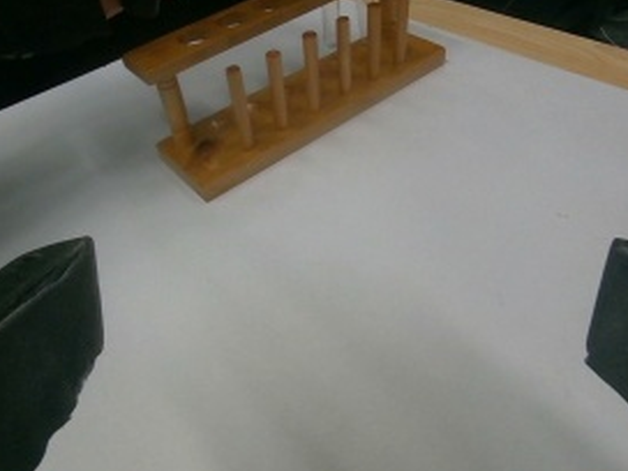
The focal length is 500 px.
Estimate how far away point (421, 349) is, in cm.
24.4
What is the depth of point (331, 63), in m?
0.405
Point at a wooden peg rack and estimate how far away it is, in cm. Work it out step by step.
Position in the image: (220, 148)
Edges: (170, 124), (407, 25)
Apparent span = √((407 - 170)² + (124 - 25)²) = 257 px
Actual span ≈ 19.6 cm
Distance = focal length · actual span / apparent span = 500 · 19.6 / 257 = 38.1 cm
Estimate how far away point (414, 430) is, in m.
0.218
